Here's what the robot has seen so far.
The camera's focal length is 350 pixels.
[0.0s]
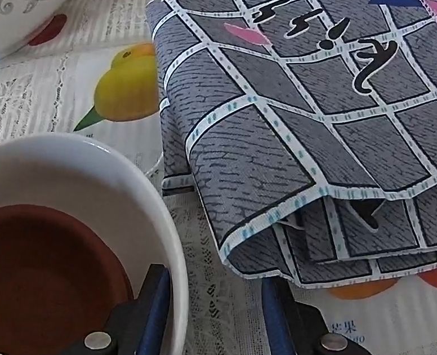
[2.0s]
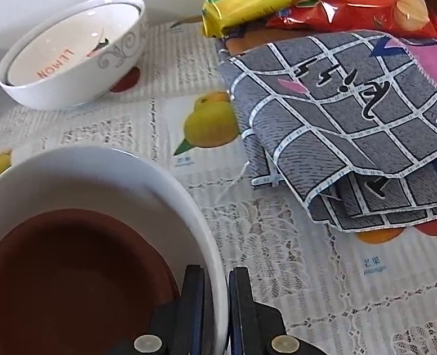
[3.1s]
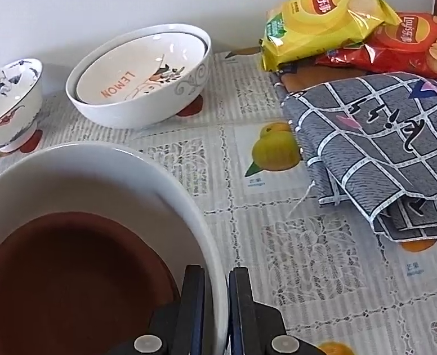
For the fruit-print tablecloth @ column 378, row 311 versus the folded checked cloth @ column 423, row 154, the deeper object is the folded checked cloth.
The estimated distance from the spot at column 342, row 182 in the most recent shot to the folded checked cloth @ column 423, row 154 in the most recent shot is 10.8 cm.
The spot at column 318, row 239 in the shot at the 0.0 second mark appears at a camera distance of 12.7 cm.
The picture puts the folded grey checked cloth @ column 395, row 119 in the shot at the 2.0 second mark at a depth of 24.9 cm.
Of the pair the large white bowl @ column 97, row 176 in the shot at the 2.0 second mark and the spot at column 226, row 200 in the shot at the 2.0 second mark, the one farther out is the spot at column 226, row 200 in the shot at the 2.0 second mark.
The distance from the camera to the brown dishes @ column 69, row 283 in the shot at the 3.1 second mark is 11.6 cm.
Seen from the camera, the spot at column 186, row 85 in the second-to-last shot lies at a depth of 36.0 cm.
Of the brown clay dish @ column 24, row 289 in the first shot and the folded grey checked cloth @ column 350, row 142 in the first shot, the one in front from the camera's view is the brown clay dish.
